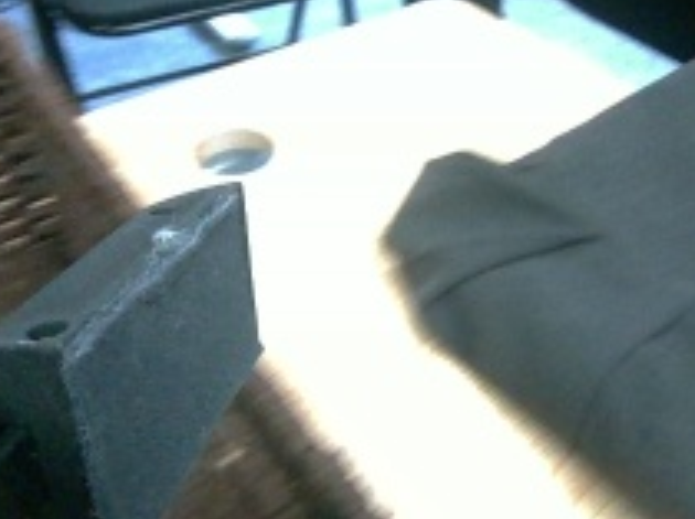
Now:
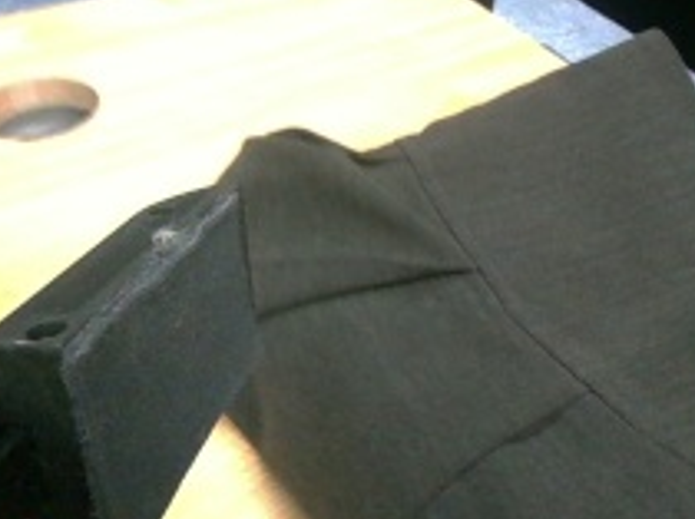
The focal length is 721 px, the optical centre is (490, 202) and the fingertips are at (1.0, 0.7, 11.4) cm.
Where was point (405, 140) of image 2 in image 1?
[537, 152]
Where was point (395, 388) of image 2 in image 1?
[568, 313]
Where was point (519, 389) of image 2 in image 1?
[649, 309]
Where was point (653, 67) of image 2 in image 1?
out of view
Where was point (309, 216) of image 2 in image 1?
[485, 208]
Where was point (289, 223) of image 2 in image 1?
[473, 214]
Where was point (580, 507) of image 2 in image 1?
out of view
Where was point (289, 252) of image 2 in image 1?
[476, 234]
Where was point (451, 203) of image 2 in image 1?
[579, 193]
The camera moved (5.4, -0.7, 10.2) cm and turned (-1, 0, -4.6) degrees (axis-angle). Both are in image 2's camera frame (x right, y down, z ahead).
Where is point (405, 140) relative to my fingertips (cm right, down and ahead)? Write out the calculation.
Same point in image 1: (537, 152)
Lens distortion: small
Corrected for the turn = (537, 152) rotated by (1, 0, 4.6) degrees = (541, 143)
Disparity in x = 541 - 405 = 136 px
Pixels from centre = 541 - 490 = 51 px
Depth = (focal length * move right - pixels from centre * move ahead) / disparity = (721 * 5.4 - 51 * 10.2) / 136 = (3893.4 - 520.2) / 136 = 3373.2 / 136 = 24.8 cm
Right of the camera = (x - centre x) * depth / focal length = (405 - 490) * 24.8 / 721 = -2.9 cm
Down from the camera = (y - centre y) * depth / focal length = (140 - 202) * 24.8 / 721 = -2.1 cm
Offset = (right, down, depth) - fingertips = (-2.9, -2.1, 24.8) - (1.0, 0.7, 11.4) = (-3.9, -2.8, 13.4) cm
Between the fingers? no
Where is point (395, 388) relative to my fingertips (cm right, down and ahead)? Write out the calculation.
Same point in image 1: (568, 313)
Lens distortion: small
Corrected for the turn = (568, 313) rotated by (1, 0, 4.6) degrees = (559, 306)
Disparity in x = 559 - 395 = 164 px
Pixels from centre = 559 - 490 = 69 px
Depth = (focal length * move right - pixels from centre * move ahead) / disparity = (721 * 5.4 - 69 * 10.2) / 164 = (3893.4 - 703.8) / 164 = 3189.6 / 164 = 19.4 cm
Right of the camera = (x - centre x) * depth / focal length = (395 - 490) * 19.4 / 721 = -2.6 cm
Down from the camera = (y - centre y) * depth / focal length = (388 - 202) * 19.4 / 721 = 5.0 cm
Offset = (right, down, depth) - fingertips = (-2.6, 5.0, 19.4) - (1.0, 0.7, 11.4) = (-3.6, 4.3, 8.0) cm
Between the fingers? no
